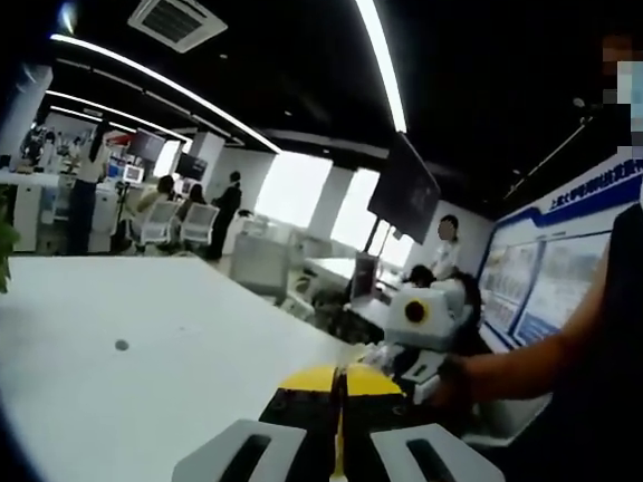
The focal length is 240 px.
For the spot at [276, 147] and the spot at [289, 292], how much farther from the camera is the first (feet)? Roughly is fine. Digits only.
12
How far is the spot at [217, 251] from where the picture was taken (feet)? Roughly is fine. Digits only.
11
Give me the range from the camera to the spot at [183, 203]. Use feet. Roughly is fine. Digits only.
9
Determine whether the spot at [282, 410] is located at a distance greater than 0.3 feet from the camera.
no
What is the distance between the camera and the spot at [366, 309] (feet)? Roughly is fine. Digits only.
3
